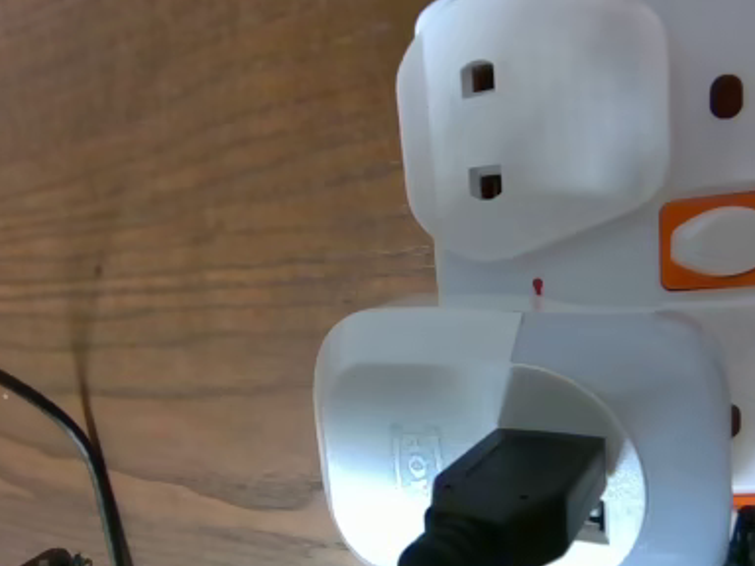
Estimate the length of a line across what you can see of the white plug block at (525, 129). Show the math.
True size ≈ 4.6 cm
Edges: (402, 129), (669, 129)
Size in the image = 669 − 402 = 267 px
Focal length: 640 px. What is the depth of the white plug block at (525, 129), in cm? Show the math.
Distance from the camera = focal length × true size / size in the image = 640 × 4.6 / 267 = 11.0 cm
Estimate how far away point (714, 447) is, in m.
0.087
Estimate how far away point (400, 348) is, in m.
0.102
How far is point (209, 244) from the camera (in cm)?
18.8
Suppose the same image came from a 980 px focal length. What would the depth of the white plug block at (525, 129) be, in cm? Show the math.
Distance from the camera = focal length × true size / size in the image = 980 × 4.6 / 267 = 16.9 cm
